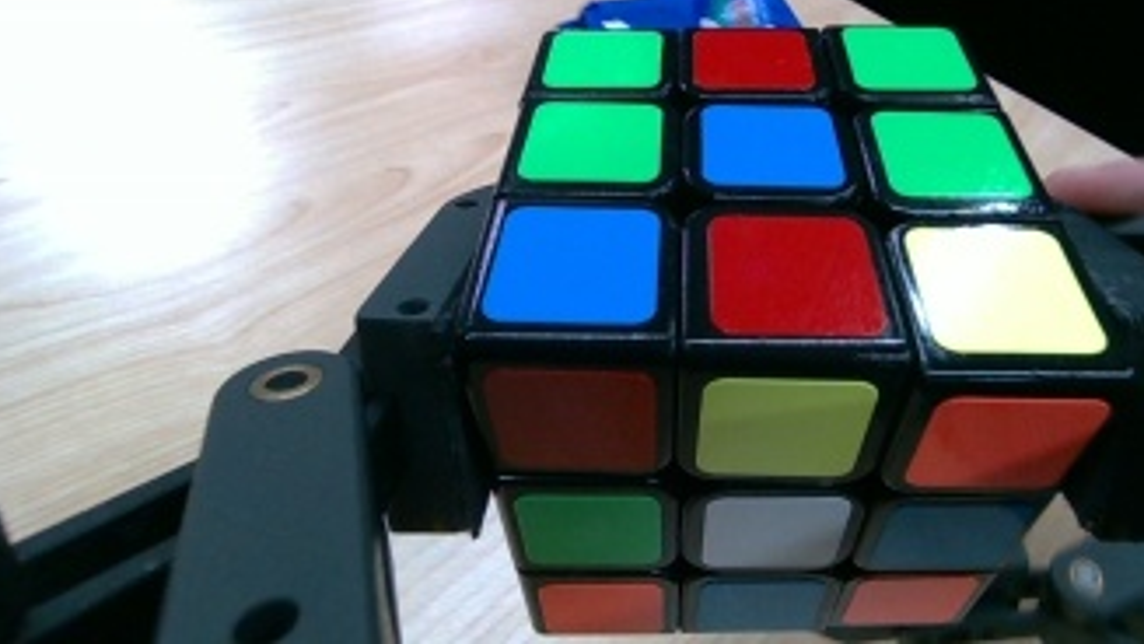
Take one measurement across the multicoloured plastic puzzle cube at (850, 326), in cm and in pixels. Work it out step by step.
Actual size ≈ 6.1 cm
Edge pixels: (459, 335), (1113, 321)
Size in pixels = √((1113 − 459)² + (335 − 321)²) = 654 px
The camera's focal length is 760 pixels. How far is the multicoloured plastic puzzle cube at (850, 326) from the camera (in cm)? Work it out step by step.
Distance from the camera = focal length × actual size ÷ size in pixels = 760 × 6.1 ÷ 654 = 7.1 cm
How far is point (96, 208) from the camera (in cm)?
25.5
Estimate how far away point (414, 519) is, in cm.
7.9
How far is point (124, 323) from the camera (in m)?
0.225
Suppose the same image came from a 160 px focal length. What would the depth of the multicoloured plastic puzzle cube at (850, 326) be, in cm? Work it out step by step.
Distance from the camera = focal length × actual size ÷ size in pixels = 160 × 6.1 ÷ 654 = 1.5 cm
